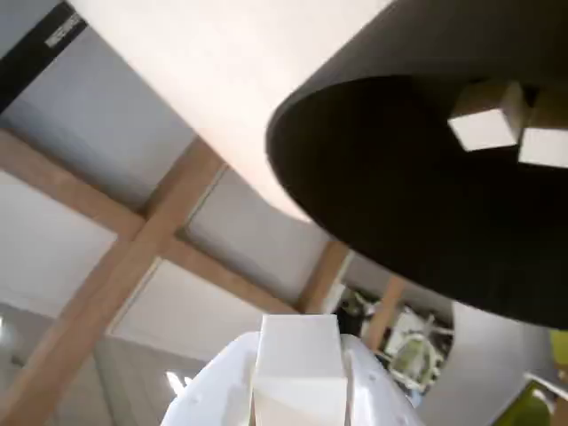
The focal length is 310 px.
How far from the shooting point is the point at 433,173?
0.15m

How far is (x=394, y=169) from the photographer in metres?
0.15

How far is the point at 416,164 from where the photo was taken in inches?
5.87
